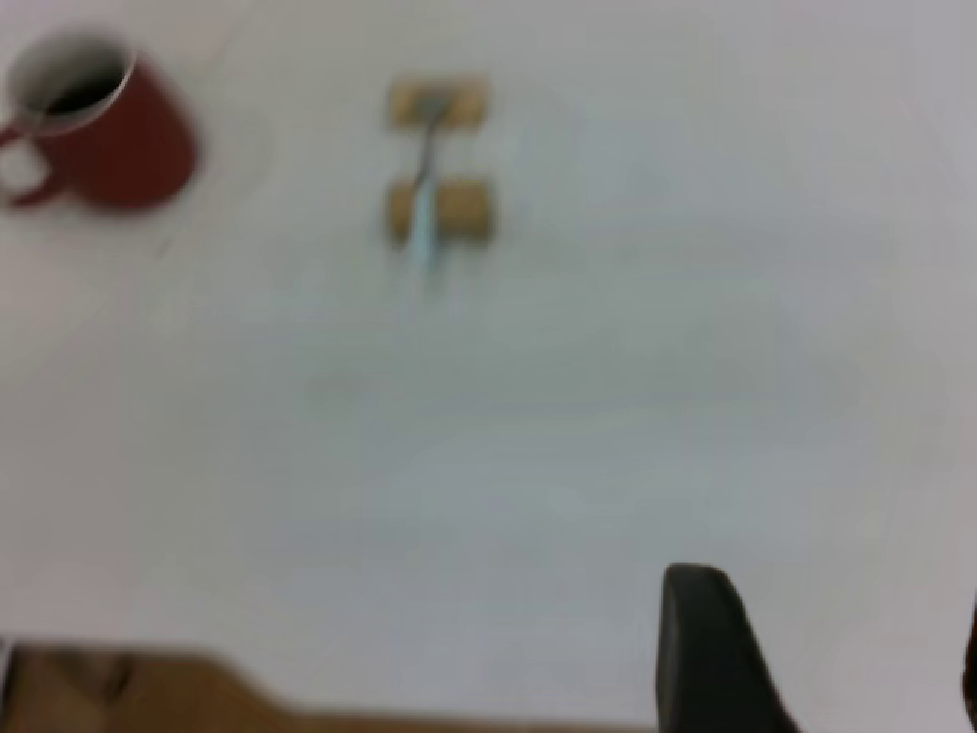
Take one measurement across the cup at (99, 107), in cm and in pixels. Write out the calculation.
Real size ~ 10.0 cm
Edges: (98, 205), (100, 34)
Size in the image = sqrt((100 - 98)**2 + (205 - 34)**2) = 171 px
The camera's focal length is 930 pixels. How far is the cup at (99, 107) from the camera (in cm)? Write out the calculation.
Depth = focal length * real size / size in the image = 930 * 10.0 / 171 = 54.4 cm
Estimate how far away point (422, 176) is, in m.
0.548
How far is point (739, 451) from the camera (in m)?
0.499
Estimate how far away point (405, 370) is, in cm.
53.5
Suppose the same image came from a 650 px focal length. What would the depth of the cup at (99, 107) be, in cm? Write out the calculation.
Depth = focal length * real size / size in the image = 650 * 10.0 / 171 = 38.0 cm
